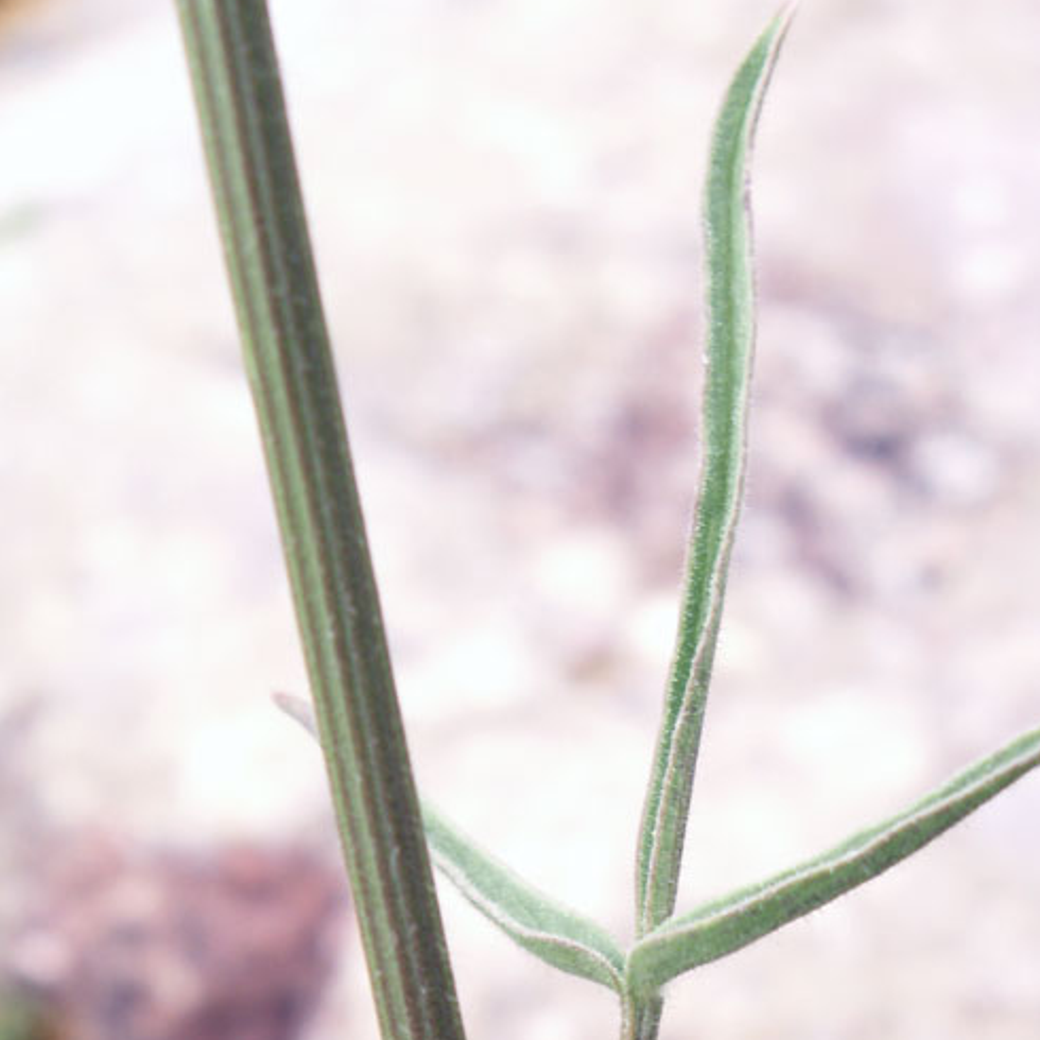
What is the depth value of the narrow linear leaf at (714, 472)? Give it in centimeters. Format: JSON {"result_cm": 13.7}
